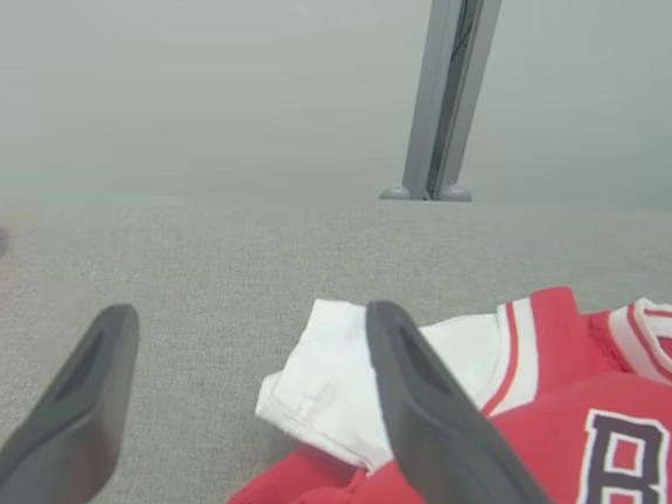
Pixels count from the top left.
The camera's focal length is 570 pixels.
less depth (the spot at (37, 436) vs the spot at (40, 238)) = The spot at (37, 436).
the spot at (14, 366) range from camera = 26.3 centimeters.
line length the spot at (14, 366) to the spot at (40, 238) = 13.4 centimeters.
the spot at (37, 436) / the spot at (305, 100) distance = 65.3 centimeters.
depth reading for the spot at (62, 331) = 28.5 centimeters.
